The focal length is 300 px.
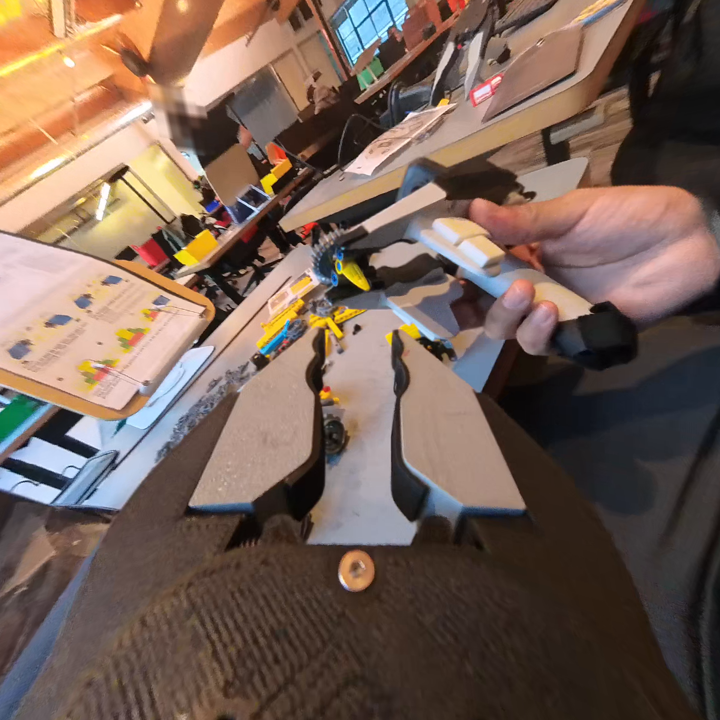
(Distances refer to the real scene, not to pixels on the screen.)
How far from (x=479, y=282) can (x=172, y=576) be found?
19.7 cm

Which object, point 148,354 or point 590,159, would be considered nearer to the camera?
point 148,354

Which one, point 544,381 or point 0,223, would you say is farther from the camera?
point 0,223

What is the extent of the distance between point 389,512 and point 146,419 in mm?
628

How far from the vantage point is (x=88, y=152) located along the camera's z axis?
196.43 inches

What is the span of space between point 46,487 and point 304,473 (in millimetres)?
2420

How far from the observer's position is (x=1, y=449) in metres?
1.390

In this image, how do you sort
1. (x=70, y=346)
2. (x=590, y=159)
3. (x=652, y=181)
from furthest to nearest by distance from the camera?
(x=590, y=159) → (x=652, y=181) → (x=70, y=346)

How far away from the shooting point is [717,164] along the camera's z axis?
1.906 ft

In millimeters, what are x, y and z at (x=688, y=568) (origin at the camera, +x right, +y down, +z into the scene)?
(205, 130, 189)

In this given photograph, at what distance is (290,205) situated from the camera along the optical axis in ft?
3.045

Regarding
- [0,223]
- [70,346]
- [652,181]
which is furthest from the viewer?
[0,223]

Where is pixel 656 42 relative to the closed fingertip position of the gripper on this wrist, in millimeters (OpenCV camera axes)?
(682, -715, 543)

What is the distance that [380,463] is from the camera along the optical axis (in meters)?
0.256

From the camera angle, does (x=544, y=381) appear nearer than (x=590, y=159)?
Yes

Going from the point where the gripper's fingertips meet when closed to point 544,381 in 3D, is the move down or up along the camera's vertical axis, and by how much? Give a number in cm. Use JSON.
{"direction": "down", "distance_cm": 3.8}

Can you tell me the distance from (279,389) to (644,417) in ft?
0.995

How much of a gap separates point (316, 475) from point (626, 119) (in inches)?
97.25

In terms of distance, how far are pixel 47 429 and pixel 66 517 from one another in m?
1.685

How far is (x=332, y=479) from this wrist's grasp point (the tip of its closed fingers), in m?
0.174

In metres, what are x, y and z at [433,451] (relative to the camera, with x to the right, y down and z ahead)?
(0.018, 0.023, 0.075)

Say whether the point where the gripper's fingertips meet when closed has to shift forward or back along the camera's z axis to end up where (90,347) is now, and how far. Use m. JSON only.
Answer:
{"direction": "forward", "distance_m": 0.390}

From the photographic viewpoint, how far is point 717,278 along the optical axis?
15.6cm

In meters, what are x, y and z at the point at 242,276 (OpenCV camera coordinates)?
(-1.683, -1.185, 4.310)

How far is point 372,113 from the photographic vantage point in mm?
1018

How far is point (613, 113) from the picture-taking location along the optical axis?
5.655 feet

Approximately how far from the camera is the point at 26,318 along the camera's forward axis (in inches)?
20.62
